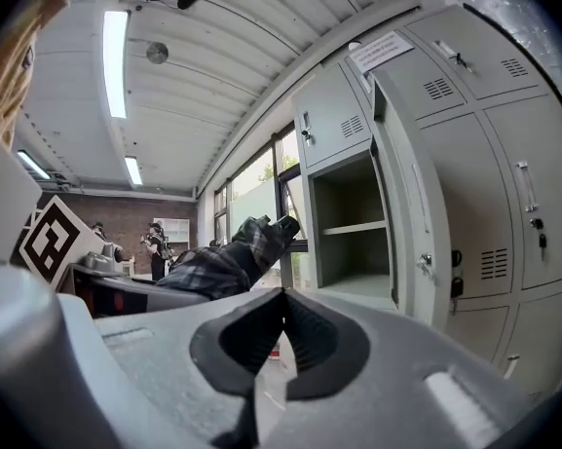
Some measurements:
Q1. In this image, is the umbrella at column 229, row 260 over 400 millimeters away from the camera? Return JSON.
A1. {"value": false}

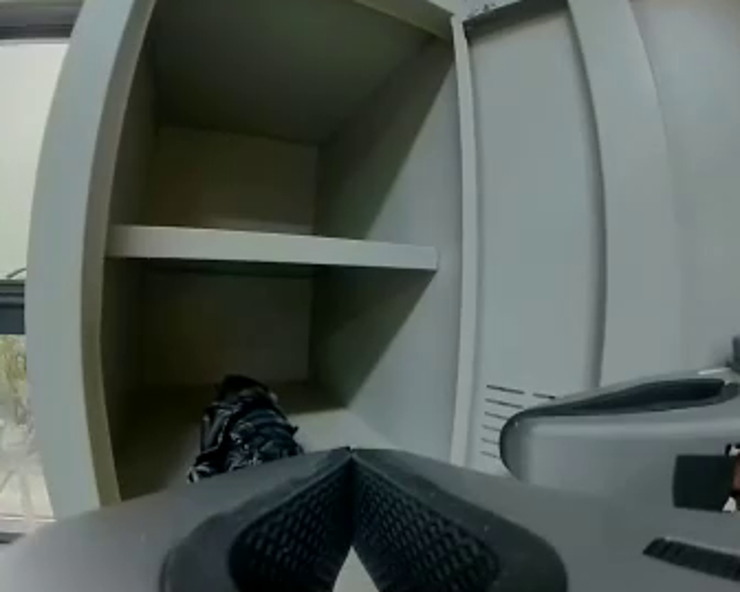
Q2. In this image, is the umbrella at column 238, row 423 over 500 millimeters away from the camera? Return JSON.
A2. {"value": false}

